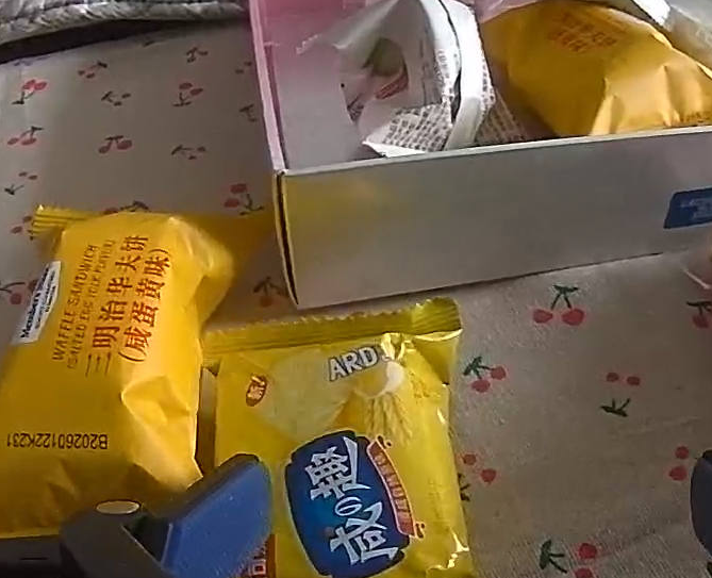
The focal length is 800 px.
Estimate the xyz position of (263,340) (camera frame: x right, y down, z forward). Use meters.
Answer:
(-0.023, 0.013, 0.198)

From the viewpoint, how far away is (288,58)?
12.92 inches

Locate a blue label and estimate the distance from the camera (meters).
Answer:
(357, 476), 0.164 meters

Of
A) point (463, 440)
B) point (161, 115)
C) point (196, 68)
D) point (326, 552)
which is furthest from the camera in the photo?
point (196, 68)

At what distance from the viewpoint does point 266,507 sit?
5.33 inches

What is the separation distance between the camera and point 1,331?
0.752 ft

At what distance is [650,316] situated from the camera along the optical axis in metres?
0.215

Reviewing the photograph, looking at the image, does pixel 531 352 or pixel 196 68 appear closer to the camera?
pixel 531 352

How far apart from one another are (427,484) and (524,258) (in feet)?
0.279

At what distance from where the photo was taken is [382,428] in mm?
171

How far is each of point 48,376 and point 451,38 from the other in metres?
0.152

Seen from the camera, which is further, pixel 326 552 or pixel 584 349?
pixel 584 349

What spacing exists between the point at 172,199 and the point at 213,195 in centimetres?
1.4

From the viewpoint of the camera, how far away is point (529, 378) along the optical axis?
0.207m

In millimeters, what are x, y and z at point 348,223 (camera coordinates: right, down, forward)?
(-2, -17, 205)

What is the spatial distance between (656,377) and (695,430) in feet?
0.063

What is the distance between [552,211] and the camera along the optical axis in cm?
21.3

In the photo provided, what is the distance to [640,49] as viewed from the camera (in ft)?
0.762

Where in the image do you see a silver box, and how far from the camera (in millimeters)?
(622, 199), 214 millimeters
